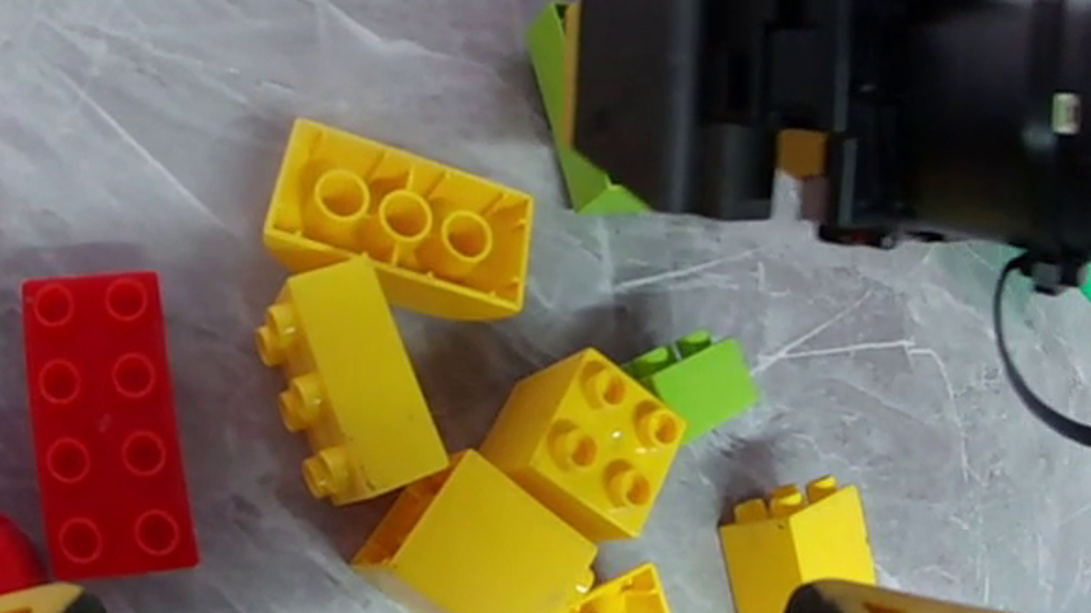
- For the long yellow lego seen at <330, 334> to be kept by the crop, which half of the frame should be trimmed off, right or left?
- Right
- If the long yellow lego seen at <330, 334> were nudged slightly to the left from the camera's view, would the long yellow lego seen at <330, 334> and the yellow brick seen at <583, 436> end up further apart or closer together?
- Further apart
